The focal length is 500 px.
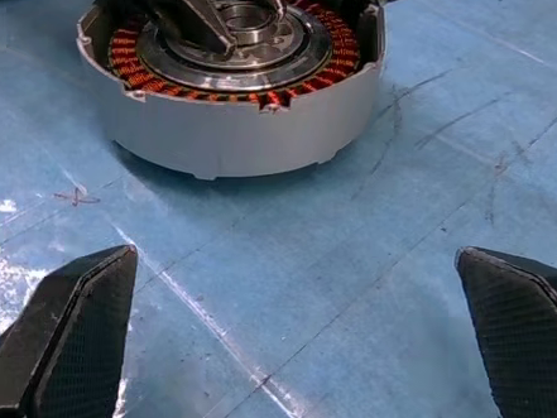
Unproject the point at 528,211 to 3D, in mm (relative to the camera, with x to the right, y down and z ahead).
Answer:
(72, 1, 150)

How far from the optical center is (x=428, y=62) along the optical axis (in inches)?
8.00

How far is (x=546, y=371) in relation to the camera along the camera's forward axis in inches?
2.98

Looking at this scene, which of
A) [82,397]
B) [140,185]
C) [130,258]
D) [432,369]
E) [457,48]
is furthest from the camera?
[457,48]

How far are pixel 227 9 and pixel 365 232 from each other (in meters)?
0.08

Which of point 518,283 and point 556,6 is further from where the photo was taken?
point 556,6

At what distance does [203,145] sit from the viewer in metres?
0.13

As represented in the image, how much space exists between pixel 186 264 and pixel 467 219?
3.18 inches

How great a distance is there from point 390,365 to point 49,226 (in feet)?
0.31

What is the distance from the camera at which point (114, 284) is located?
0.279 ft

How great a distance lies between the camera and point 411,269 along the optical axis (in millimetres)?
132

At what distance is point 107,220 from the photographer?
134 millimetres

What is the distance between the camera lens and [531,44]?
0.711 ft

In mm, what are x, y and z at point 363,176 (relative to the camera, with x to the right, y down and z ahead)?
(26, -10, 155)

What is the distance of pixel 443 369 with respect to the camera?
114mm

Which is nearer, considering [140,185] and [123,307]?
[123,307]

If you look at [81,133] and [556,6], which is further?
[556,6]

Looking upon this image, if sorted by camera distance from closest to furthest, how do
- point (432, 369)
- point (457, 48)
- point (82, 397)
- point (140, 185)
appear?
point (82, 397), point (432, 369), point (140, 185), point (457, 48)

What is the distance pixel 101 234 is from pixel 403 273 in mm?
80

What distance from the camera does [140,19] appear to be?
15.8 centimetres

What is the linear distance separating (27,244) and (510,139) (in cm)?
15.4

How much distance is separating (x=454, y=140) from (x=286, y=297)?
8.6 cm

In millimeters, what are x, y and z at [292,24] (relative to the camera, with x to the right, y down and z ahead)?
(4, -56, 154)
